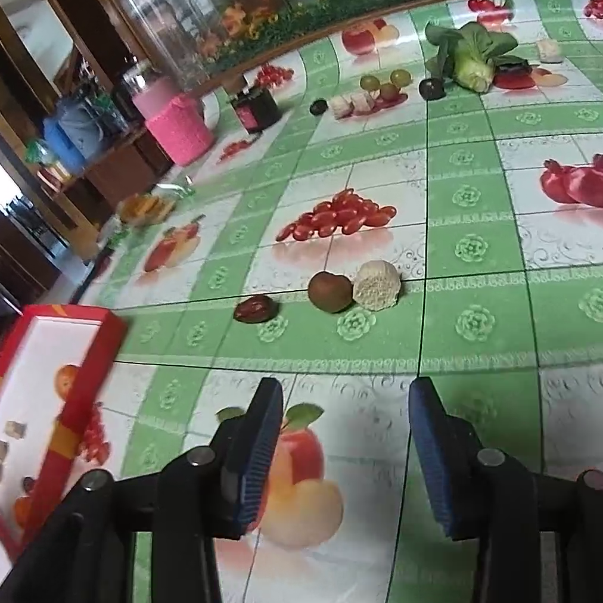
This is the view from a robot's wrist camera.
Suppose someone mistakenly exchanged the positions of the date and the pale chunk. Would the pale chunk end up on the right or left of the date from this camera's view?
Left.
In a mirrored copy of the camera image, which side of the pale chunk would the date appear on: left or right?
Right.
